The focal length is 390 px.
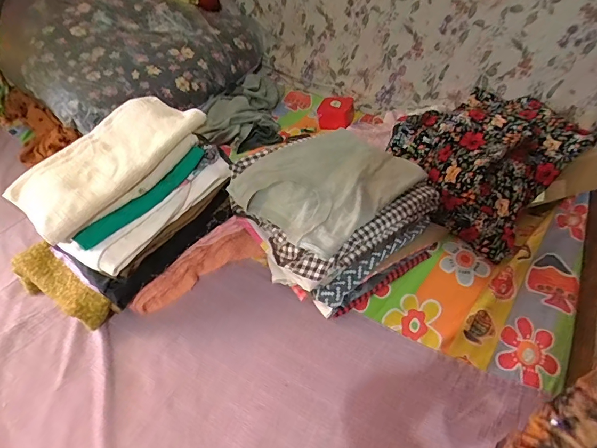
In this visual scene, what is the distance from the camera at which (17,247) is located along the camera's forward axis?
0.890m

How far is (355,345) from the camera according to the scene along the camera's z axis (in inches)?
26.95

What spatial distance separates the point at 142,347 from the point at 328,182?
0.447m

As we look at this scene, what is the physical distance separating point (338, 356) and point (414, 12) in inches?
40.89

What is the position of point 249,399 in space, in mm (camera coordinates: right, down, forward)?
(-78, 282, 625)

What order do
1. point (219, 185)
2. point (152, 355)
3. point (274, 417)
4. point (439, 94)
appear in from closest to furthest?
point (274, 417), point (152, 355), point (219, 185), point (439, 94)

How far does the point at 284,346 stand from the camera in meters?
0.690

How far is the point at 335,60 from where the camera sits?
54.87 inches

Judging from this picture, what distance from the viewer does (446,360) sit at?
0.657 meters

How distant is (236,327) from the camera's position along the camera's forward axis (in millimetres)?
726

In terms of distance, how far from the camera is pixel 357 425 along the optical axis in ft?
1.935

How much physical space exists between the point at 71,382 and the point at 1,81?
129.0 centimetres

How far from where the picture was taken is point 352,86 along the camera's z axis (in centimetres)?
134.3

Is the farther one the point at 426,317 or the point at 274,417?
the point at 426,317

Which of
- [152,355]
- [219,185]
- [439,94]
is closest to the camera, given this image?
[152,355]

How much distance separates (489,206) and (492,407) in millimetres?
408

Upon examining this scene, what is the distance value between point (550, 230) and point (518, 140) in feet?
0.703

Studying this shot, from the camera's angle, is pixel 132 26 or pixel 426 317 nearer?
pixel 426 317

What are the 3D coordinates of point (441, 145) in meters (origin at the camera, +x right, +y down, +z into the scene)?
(0.337, -0.184, 0.907)

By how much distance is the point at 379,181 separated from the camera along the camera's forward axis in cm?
72.1

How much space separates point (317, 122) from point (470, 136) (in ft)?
1.650

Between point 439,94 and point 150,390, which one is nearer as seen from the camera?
point 150,390

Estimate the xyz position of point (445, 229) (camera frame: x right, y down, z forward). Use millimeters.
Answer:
(321, 12, 838)
